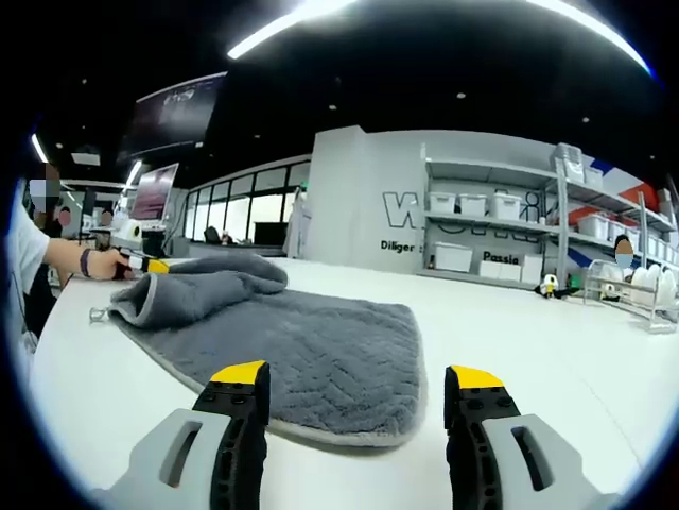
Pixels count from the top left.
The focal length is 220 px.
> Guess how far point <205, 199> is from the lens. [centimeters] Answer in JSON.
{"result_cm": 505.3}
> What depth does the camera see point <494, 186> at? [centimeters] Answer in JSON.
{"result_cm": 219.6}
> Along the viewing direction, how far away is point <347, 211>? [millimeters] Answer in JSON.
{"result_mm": 2922}
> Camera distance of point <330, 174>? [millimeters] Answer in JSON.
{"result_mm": 2961}
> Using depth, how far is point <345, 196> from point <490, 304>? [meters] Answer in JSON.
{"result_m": 2.680}
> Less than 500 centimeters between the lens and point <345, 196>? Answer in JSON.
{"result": true}
